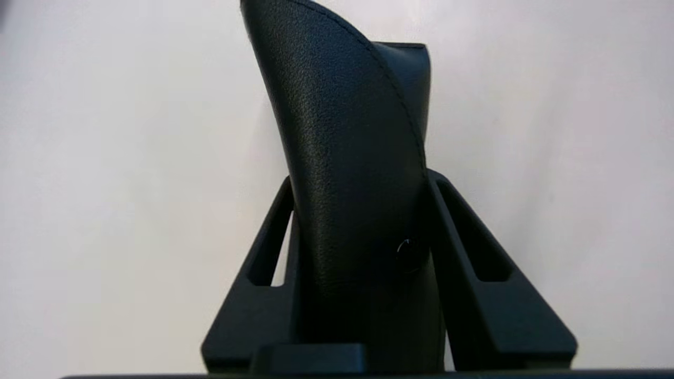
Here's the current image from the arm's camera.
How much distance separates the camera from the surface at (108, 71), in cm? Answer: Approximately 17.6 centimeters.
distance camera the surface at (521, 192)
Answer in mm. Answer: Approximately 153 millimeters.
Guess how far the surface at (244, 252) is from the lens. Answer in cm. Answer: Approximately 16.2 centimeters.
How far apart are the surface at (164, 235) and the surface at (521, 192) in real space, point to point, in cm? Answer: Approximately 17.0 centimeters.
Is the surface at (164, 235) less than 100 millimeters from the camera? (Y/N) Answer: N.
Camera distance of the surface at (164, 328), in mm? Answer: Approximately 162 millimeters.
